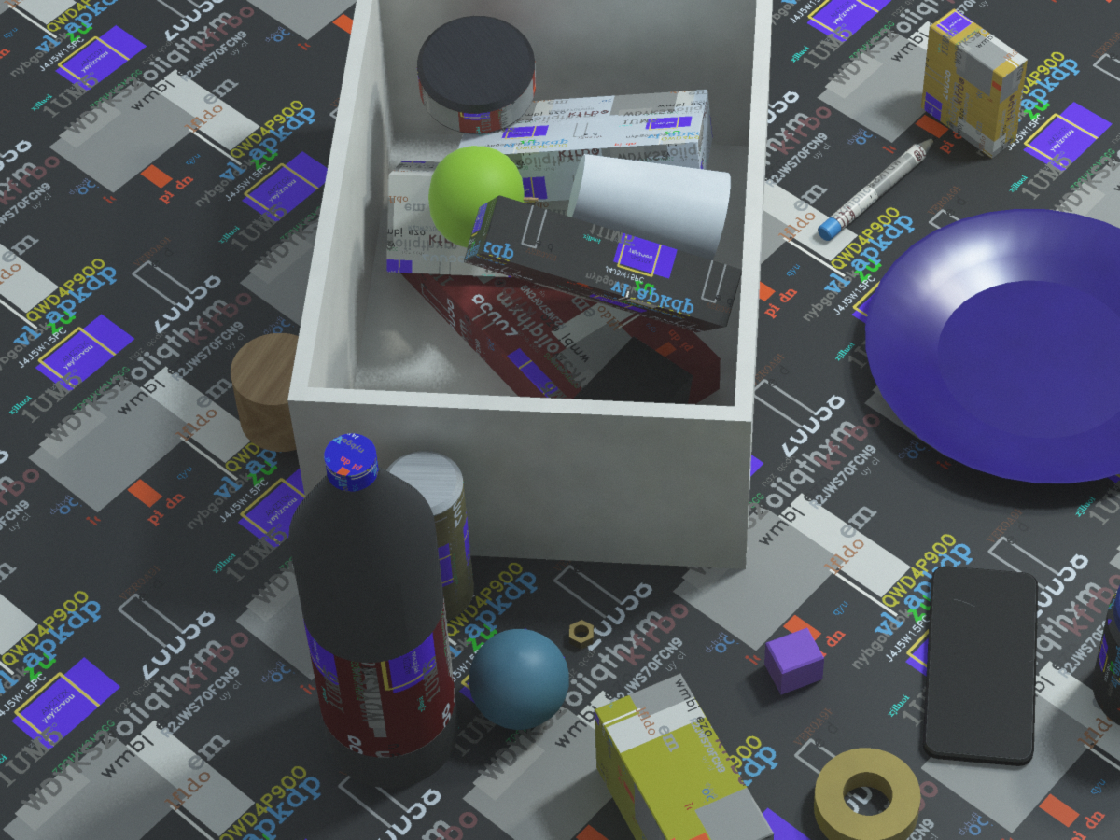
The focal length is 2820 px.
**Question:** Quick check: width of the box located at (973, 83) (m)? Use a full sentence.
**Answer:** Measured across, the box located at (973, 83) comes to 0.08 meters.

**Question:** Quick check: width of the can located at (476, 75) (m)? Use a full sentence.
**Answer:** Measured across, the can located at (476, 75) comes to 0.08 meters.

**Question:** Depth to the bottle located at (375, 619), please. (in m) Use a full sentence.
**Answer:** Measured from the camera, the bottle located at (375, 619) is 1.69 meters away.

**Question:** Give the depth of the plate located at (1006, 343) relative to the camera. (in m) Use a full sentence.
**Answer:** The plate located at (1006, 343) appears at a camera distance of 2.05 meters.

